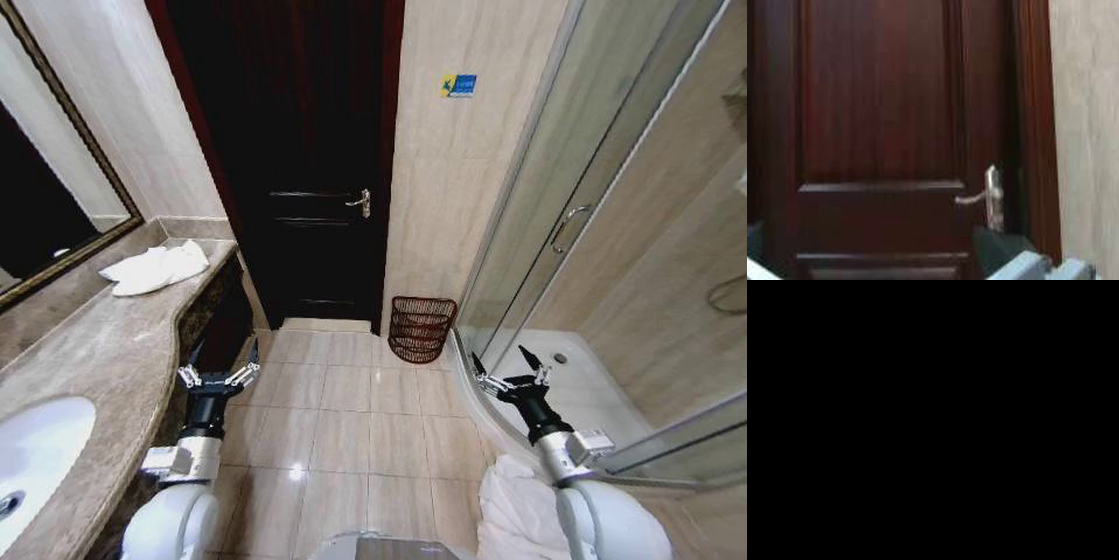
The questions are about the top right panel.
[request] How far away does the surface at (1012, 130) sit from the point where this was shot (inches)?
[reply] Roughly 45.7 inches.
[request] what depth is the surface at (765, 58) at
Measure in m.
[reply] Roughly 1.136 meters.
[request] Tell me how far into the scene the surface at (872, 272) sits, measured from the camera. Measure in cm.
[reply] Roughly 113.8 centimeters.
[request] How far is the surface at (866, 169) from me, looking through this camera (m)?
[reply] Roughly 1.162 meters.
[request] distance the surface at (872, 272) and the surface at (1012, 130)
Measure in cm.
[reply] Roughly 43.9 centimeters.
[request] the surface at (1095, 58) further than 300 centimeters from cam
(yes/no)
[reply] No.
